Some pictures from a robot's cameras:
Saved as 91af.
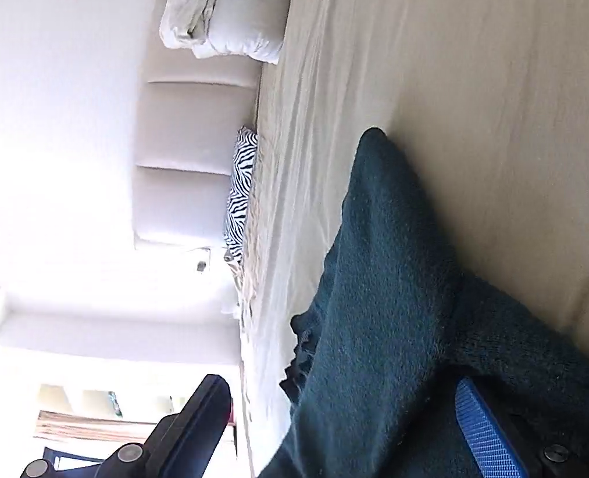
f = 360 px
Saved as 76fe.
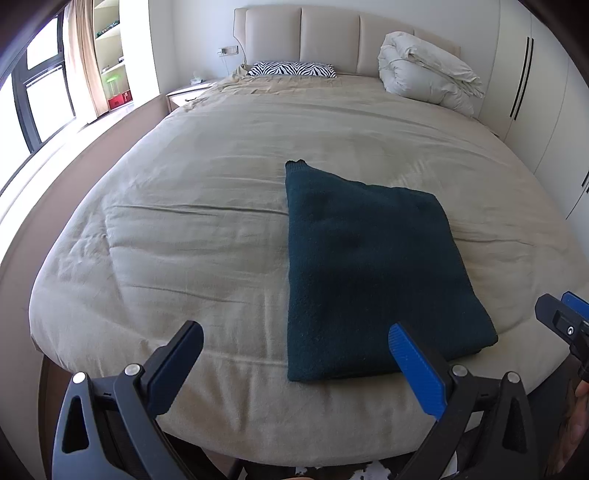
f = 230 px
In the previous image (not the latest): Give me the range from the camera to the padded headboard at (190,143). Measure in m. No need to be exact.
1.9 m

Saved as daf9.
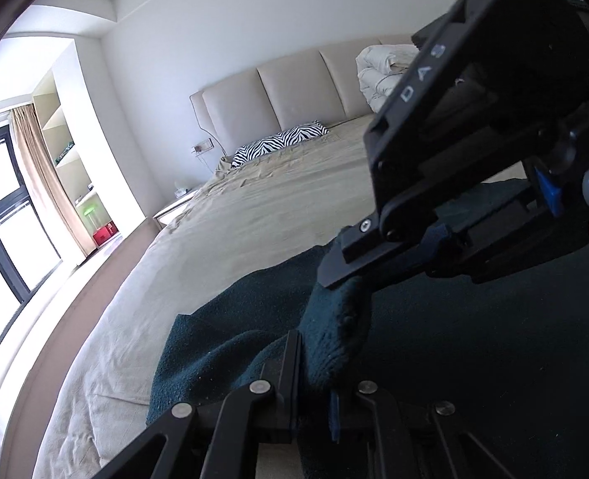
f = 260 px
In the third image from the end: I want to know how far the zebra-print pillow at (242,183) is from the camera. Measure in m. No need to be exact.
1.7 m

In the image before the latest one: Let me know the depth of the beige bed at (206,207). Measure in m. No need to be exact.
0.3 m

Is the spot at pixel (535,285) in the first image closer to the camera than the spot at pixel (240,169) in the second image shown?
yes

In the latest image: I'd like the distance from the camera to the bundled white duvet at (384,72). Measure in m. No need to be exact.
1.0 m

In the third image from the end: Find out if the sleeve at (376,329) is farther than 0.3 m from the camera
no

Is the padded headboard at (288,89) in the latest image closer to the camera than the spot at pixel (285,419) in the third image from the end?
no

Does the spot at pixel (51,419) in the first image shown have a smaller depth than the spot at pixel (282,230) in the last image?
no

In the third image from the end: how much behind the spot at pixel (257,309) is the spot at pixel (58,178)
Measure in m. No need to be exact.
1.0 m

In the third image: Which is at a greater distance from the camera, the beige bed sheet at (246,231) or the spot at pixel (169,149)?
the spot at pixel (169,149)

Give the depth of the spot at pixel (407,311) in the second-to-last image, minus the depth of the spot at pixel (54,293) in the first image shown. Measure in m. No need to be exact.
-2.2 m

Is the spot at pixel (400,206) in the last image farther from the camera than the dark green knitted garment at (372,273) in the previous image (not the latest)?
no

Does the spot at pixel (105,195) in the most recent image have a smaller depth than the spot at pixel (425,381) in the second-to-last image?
no

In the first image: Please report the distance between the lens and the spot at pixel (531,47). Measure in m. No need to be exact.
0.1 m

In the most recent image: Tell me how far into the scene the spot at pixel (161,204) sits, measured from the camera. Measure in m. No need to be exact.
2.2 m

